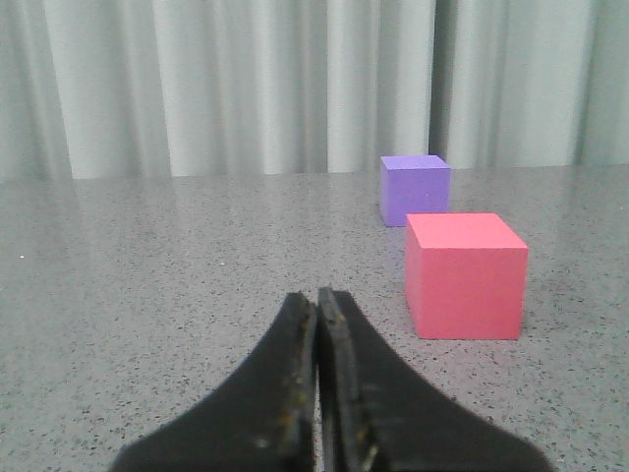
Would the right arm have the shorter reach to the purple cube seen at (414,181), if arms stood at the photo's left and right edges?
Yes
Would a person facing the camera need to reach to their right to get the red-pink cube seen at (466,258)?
No
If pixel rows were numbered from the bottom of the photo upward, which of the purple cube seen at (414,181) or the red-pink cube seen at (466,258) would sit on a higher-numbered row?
The purple cube
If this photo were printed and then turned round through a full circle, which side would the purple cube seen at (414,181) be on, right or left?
Right
